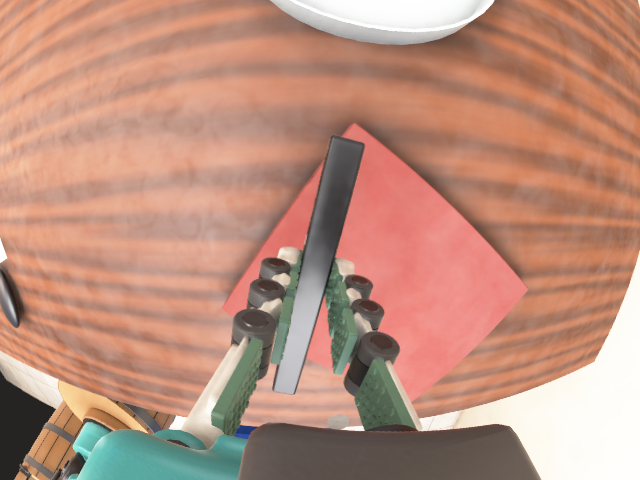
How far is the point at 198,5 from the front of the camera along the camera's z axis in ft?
0.619

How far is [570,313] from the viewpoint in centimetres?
31.9

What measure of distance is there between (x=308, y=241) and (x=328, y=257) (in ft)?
0.046

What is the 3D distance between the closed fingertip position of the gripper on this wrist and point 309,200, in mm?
103

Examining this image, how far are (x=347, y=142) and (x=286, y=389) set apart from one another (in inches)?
6.75

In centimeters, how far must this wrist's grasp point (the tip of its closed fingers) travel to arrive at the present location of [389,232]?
12.0

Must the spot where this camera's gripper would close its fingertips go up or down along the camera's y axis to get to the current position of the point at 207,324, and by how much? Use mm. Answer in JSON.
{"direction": "down", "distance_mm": 77}

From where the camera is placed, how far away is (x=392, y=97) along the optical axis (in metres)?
0.227

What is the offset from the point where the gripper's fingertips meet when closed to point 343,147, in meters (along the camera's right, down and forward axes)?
(0.015, -0.070, -0.015)

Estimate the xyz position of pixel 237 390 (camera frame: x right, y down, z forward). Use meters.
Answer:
(-0.021, 0.037, 0.061)

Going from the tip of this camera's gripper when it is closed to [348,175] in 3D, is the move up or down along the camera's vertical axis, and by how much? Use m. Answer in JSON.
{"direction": "up", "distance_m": 0.056}

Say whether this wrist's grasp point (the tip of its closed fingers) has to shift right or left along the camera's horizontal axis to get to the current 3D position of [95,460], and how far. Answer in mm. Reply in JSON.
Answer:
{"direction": "left", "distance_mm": 29}

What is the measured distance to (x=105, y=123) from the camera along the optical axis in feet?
0.735

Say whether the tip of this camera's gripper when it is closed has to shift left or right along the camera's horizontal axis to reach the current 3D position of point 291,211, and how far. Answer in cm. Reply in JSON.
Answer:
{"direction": "left", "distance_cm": 2.1}

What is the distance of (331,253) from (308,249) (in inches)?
0.49

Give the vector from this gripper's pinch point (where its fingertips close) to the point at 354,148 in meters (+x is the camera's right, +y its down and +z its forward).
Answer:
(0.021, -0.069, -0.015)

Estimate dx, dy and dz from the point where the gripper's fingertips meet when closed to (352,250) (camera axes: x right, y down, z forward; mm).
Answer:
(33, -15, 101)

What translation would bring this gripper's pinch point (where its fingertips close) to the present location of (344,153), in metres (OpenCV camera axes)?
(0.016, -0.067, -0.014)

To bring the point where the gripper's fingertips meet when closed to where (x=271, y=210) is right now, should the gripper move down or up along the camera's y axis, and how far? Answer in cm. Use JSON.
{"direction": "up", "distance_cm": 5.2}

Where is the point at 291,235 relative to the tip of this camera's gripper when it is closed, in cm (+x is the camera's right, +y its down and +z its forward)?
(-2.1, -2.8, 9.6)
